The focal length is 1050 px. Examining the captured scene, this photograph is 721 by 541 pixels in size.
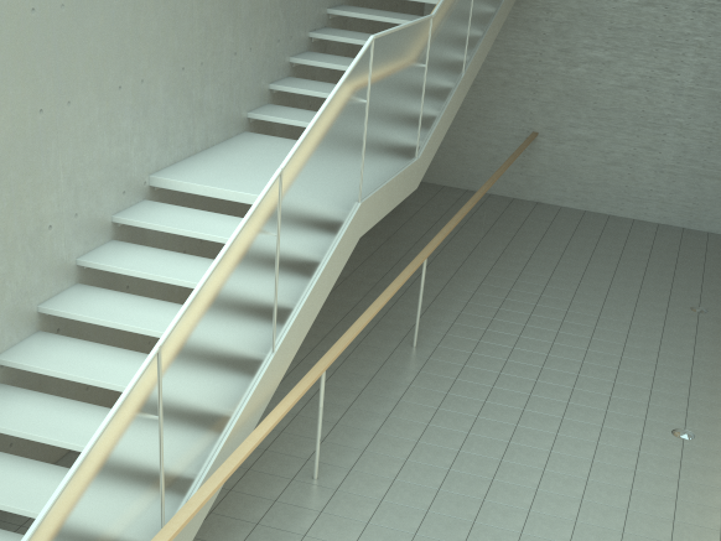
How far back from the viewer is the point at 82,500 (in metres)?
4.27

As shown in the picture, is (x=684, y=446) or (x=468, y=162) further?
(x=468, y=162)

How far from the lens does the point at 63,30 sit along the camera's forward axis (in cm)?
674

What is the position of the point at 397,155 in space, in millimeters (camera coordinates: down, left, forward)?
(-802, -272, 8371)

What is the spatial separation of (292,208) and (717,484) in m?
3.81

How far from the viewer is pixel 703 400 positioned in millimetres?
9136

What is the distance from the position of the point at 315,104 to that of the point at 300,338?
493 cm

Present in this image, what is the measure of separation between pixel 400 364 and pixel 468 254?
3443 millimetres

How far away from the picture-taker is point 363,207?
764 cm

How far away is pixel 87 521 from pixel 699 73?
11475 mm

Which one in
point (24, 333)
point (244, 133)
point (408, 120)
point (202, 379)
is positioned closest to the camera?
point (202, 379)

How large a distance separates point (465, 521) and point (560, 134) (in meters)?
8.69

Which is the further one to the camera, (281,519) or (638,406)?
(638,406)

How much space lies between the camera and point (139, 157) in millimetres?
7805

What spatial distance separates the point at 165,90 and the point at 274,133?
2.28 meters

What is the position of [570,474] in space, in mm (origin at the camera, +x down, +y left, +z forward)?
(1444, -1537, 7608)

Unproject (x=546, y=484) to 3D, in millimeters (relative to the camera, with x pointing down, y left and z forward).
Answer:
(1483, -1336, 7432)

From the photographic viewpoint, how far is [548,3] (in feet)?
47.0

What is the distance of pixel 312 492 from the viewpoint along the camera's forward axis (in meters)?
7.03

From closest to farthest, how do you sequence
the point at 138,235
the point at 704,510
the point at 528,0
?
the point at 704,510 < the point at 138,235 < the point at 528,0

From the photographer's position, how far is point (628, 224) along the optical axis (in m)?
14.3

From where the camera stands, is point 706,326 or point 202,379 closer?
point 202,379

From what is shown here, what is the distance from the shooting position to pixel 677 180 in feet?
47.1
